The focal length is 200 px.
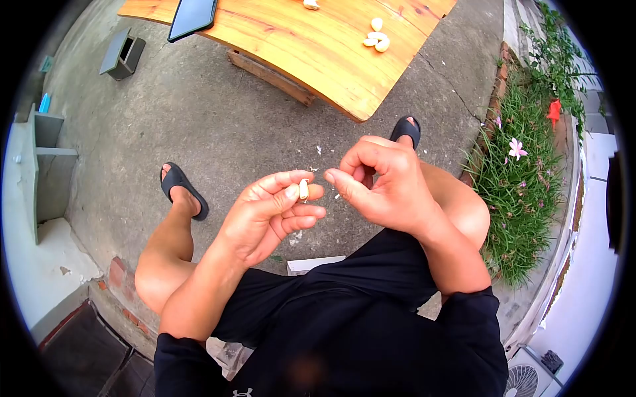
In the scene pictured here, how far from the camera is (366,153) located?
7.79 inches

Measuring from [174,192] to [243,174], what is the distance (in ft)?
0.883

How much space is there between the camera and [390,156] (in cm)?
18.5

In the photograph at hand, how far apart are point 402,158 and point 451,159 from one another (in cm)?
84.2

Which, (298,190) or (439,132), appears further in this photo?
(439,132)

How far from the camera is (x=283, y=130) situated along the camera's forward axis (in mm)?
703

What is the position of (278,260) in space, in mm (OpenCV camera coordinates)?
(-136, 227, 774)

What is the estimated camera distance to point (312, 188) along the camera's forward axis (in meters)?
0.246

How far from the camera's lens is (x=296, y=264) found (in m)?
0.726

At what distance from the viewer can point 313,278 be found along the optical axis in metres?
0.472

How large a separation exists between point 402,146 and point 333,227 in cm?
59.8

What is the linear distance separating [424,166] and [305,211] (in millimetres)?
419

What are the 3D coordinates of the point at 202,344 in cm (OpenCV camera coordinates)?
(-19.4, 24.9, 25.5)

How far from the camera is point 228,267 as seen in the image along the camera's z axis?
9.45 inches

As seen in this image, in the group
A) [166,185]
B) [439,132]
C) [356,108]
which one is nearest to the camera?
[356,108]

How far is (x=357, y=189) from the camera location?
214 millimetres

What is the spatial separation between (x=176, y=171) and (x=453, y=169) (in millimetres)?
1187

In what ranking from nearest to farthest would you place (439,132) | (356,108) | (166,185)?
(356,108)
(166,185)
(439,132)

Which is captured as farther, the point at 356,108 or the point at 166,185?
the point at 166,185

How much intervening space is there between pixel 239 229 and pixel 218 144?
0.592 metres

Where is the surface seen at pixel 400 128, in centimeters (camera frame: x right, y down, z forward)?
(34.3, -29.1, 70.3)

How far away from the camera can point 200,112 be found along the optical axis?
65.6 centimetres

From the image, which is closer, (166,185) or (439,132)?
(166,185)
